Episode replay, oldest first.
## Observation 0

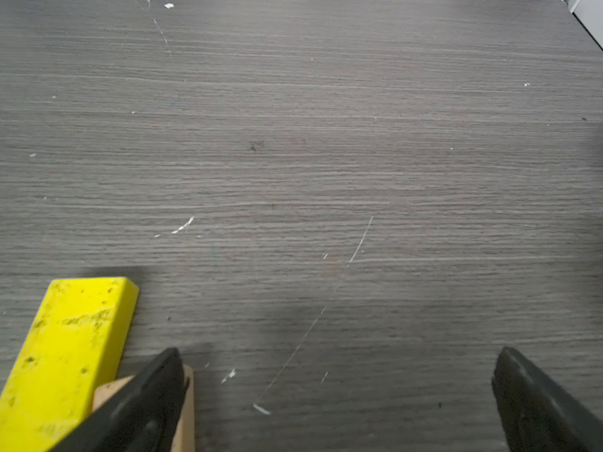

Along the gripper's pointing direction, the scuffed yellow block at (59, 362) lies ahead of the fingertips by 13 mm.
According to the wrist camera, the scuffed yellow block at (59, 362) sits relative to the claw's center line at 20 mm down.
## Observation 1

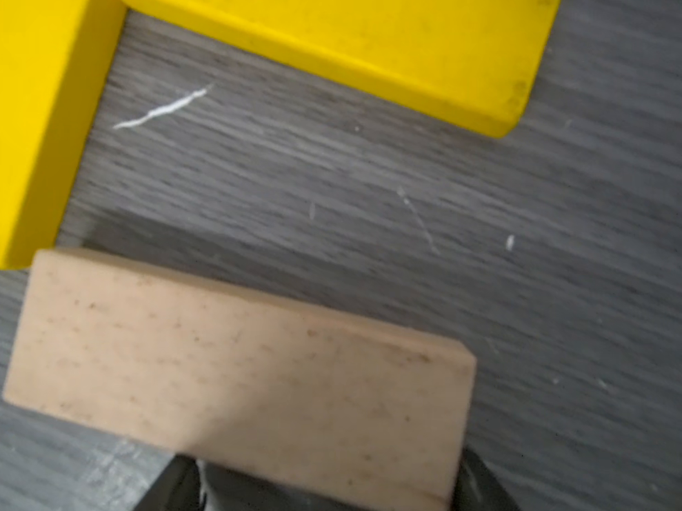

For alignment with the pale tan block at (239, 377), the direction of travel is left.
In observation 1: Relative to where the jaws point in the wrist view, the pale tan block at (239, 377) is 22 mm up.
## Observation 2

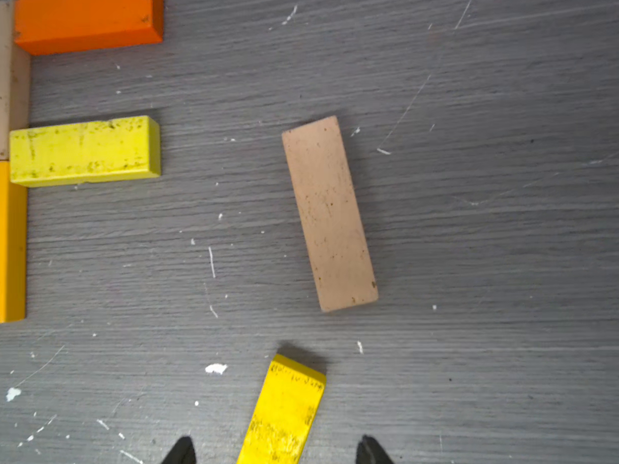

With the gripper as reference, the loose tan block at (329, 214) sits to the right.
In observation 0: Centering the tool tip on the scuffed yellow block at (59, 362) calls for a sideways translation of 106 mm to the left.
